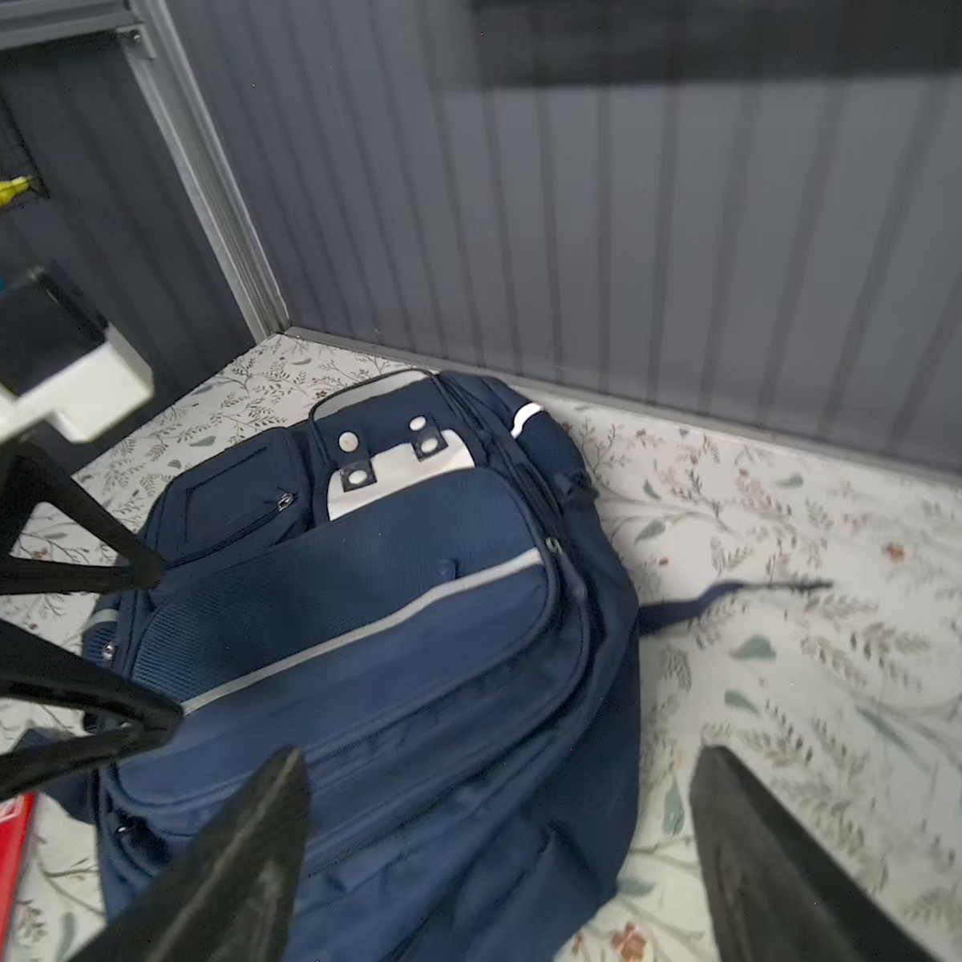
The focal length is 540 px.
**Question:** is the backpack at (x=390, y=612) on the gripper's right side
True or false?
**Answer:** False.

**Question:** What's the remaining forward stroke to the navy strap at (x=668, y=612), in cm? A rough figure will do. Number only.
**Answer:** 26

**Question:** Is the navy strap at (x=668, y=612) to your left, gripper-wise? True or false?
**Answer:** False.

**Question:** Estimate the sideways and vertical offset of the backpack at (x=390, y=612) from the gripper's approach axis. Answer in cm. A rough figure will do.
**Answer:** left by 7 / down by 12

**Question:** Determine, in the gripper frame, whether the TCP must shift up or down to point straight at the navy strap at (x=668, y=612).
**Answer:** down

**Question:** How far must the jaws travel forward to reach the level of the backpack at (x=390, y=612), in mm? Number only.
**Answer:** 181

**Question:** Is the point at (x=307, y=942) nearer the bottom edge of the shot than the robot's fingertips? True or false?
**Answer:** True.

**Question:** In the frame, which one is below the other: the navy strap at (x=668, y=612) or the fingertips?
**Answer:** The fingertips.

